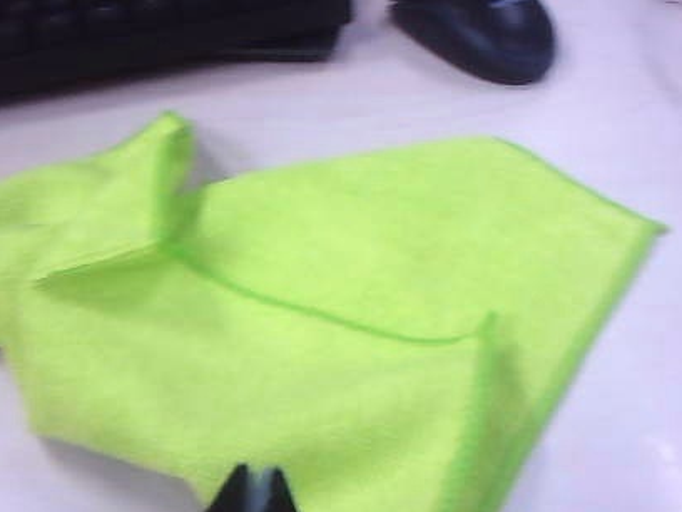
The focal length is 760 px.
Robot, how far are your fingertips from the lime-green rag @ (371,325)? Around 16.5 cm
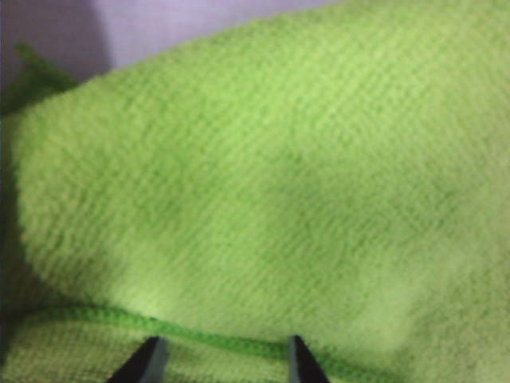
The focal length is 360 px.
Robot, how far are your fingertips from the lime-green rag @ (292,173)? Around 4.6 cm
